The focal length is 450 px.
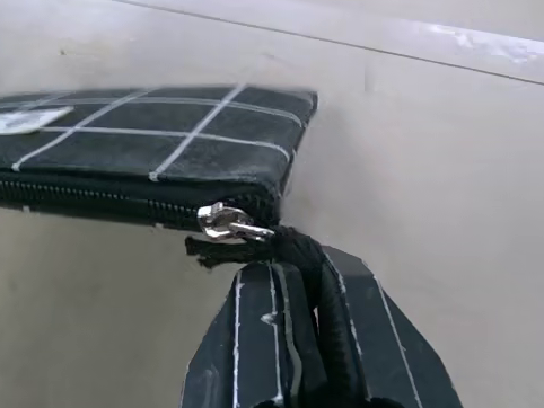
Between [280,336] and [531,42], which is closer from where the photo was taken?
[280,336]

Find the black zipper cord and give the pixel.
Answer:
[306,256]

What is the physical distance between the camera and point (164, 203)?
87 millimetres

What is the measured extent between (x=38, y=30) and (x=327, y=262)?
24.3 cm

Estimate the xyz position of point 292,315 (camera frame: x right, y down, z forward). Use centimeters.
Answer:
(0.3, 1.7, 6.8)

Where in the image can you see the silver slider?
[226,222]

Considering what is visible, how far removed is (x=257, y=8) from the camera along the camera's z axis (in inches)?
9.22

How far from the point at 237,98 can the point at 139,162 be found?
4.15 inches

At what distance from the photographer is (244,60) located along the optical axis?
0.737ft

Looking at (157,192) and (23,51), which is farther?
(23,51)

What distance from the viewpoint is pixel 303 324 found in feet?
0.221

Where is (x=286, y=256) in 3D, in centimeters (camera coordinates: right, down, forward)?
(0.3, 1.0, 8.6)

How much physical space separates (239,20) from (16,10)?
13.4 centimetres

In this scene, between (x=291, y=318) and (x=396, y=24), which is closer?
(x=291, y=318)

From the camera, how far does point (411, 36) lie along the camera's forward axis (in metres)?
0.221

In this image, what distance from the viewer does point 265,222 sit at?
91 mm

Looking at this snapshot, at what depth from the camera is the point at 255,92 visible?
0.682 feet

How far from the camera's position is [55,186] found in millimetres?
89

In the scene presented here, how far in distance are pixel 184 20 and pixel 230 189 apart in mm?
180
